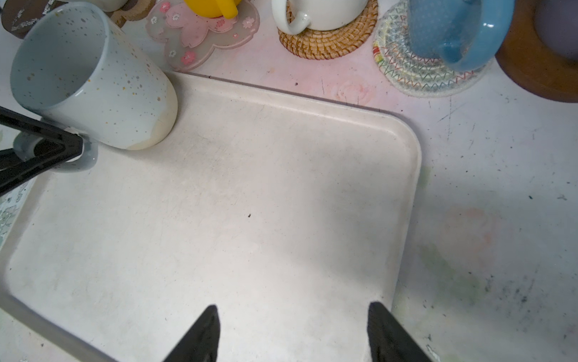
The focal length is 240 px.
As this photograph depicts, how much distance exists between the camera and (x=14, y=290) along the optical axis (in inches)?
10.00

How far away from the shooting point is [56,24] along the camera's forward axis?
0.201 metres

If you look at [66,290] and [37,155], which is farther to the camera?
[66,290]

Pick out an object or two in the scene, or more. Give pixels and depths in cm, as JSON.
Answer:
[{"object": "cream-white speckled cup", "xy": [92, 76], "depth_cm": 17.6}, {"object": "pink flower coaster", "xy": [195, 30], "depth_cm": 29.4}, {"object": "tray", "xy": [240, 214], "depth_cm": 22.6}]

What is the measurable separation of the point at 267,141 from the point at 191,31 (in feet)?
0.587

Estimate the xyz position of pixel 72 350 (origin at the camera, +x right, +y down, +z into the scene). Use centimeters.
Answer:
(-19.9, 14.4, 22.0)

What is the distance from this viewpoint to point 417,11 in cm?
18.4

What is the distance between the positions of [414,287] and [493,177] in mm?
105

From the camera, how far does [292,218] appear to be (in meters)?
0.216

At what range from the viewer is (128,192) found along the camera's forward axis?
25.6 cm

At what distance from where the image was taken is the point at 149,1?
31.8 centimetres

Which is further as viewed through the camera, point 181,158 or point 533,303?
point 181,158

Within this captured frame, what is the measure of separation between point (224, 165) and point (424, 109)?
19.6 centimetres

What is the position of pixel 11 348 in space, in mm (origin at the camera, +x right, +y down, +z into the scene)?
(-278, 155, 241)

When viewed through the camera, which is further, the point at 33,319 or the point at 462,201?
the point at 33,319

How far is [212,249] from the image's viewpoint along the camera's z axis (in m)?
0.223

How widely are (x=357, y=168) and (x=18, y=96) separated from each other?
0.918 feet

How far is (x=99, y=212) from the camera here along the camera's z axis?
257 mm
